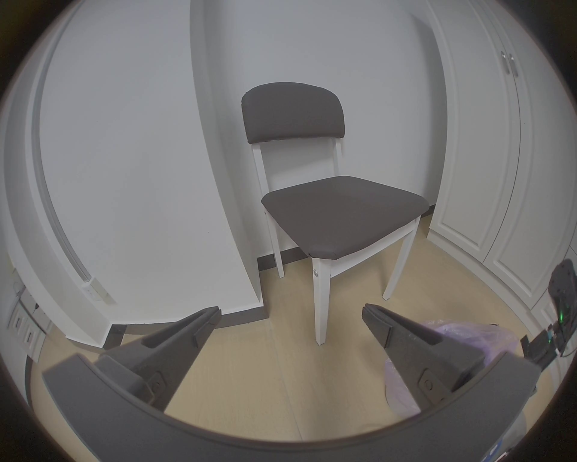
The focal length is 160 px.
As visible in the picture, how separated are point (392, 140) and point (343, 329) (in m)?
0.935

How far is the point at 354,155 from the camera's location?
25.85 inches

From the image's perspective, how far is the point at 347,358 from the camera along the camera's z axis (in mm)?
402

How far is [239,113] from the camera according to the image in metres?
0.462

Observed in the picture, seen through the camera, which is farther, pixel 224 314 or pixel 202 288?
pixel 224 314

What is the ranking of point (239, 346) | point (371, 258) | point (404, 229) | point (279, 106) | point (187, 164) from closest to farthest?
point (187, 164) → point (404, 229) → point (279, 106) → point (239, 346) → point (371, 258)

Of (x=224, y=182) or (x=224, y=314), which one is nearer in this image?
(x=224, y=182)

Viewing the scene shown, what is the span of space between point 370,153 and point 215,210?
751mm

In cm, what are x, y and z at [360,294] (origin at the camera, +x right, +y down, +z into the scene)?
(31.2, 26.8, 61.0)

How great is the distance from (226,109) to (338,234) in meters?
0.566

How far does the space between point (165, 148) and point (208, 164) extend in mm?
104

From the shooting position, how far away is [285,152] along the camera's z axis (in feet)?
1.902

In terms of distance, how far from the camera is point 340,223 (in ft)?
0.911

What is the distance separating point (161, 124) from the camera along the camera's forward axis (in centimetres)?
22.0

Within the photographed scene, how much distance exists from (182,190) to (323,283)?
35.7cm

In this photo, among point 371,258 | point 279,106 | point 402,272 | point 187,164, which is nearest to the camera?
point 187,164

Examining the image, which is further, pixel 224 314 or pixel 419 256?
pixel 419 256

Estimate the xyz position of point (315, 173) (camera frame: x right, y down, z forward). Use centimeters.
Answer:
(11.9, -25.9, 65.4)

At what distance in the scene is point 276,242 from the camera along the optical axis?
25.45 inches

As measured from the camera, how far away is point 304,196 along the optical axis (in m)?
0.433

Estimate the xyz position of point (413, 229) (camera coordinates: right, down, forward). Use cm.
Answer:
(36.5, -0.6, 37.7)

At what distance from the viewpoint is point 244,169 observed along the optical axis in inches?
22.29

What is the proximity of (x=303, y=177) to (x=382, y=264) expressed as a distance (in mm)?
591
